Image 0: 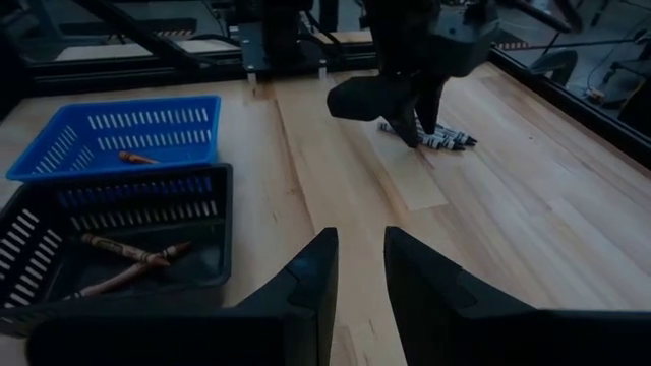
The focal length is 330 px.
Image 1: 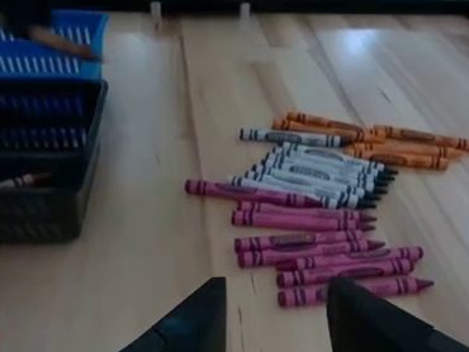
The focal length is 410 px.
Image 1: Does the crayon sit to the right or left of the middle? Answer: right
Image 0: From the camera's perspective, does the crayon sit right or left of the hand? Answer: left
